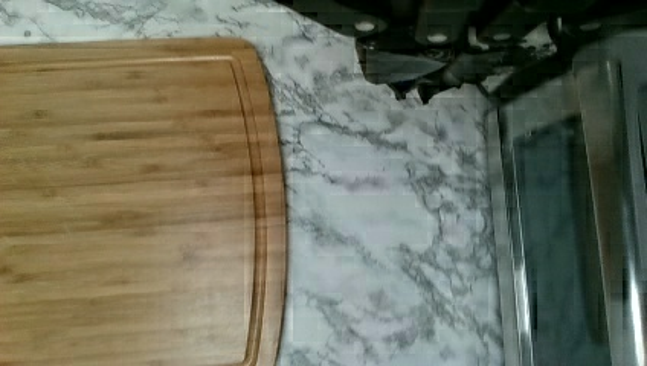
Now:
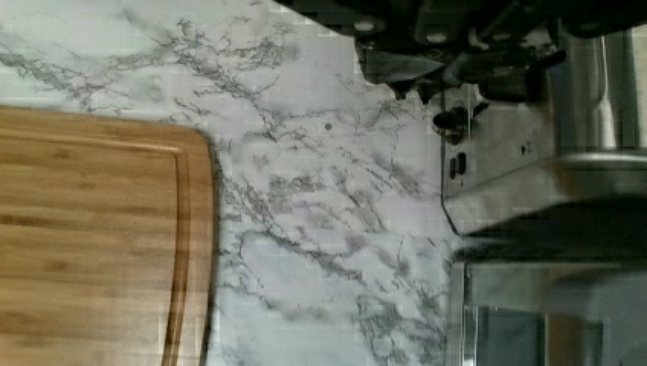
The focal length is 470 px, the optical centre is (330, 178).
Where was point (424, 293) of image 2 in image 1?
[463, 152]
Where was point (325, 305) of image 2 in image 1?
[379, 174]
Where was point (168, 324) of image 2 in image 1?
[254, 202]
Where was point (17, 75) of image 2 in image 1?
[76, 17]
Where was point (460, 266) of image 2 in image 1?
[493, 115]
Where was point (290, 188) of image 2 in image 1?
[332, 80]
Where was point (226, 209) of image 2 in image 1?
[280, 107]
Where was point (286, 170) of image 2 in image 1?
[325, 65]
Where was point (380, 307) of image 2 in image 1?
[426, 169]
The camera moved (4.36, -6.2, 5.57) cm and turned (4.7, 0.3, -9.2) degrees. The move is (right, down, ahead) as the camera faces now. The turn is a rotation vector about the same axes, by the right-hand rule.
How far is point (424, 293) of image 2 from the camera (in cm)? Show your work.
Match in image 1: (463, 152)
Lens distortion: small
Without the rotation = (463, 152) rotated by (-4.7, -0.3, 9.2) degrees = (460, 212)
Parallax in y = 212 - 293 = -81 px
Pixels from centre = 212 - 178 = 34 px
Depth = (focal length · move down - pixels from centre · move ahead) / parallax = (470 · (-6.2) - 34 · 5.57) / (-81) = (-2914 - 189.38) / (-81) = -3103.38 / (-81) = 38.3 cm
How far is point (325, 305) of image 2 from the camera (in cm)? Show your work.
Match in image 1: (379, 174)
Lens distortion: small
Without the rotation = (379, 174) rotated by (-4.7, -0.3, 9.2) degrees = (374, 220)
Parallax in y = 220 - 305 = -85 px
Pixels from centre = 220 - 178 = 42 px
Depth = (focal length · move down - pixels from centre · move ahead) / parallax = (470 · (-6.2) - 42 · 5.57) / (-85) = (-2914 - 233.94) / (-85) = -3147.94 / (-85) = 37.0 cm
